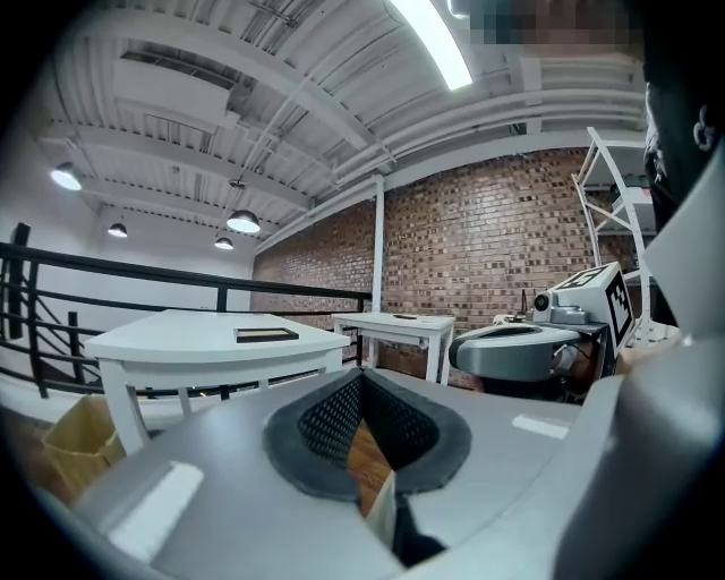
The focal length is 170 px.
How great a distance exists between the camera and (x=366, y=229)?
8.062ft

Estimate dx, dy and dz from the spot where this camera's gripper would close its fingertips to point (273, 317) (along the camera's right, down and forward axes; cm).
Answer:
(-49.6, 12.4, 75.8)

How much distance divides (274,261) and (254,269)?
187.2cm

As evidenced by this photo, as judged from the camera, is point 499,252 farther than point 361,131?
No

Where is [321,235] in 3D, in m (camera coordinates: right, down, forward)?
(-0.801, -0.975, 3.182)

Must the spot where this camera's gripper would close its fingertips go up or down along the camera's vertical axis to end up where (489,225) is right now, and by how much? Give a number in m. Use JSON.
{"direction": "up", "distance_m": 0.642}

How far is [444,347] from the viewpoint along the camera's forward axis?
1.429 m

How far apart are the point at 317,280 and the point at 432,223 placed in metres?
2.121

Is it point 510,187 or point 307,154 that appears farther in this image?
point 307,154

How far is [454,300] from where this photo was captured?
158.0 cm

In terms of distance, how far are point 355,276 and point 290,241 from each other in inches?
96.51

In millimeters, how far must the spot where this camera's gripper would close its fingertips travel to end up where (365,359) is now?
2232

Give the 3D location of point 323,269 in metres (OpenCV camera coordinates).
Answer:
(-0.697, -0.293, 2.985)

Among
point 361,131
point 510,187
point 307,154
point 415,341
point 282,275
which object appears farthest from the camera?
point 282,275

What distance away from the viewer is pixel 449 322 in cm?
110.3

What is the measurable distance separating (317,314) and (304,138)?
236.9 centimetres

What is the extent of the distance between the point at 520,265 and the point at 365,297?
5.563ft

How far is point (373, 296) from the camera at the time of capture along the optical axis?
203.7cm

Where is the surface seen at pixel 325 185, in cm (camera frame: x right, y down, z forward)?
(-71.8, -195.0, 301.1)

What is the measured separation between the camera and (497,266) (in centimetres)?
135.4

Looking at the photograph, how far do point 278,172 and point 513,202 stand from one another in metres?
3.495

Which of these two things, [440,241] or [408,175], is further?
[408,175]

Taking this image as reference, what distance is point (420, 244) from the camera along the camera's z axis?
187.4 centimetres

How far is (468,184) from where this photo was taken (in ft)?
5.106

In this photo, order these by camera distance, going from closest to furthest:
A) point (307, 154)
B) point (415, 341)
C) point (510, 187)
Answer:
point (415, 341) < point (510, 187) < point (307, 154)

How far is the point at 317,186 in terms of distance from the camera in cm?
303.9

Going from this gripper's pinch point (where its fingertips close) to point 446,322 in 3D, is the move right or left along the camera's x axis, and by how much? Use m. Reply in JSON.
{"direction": "right", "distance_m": 0.553}
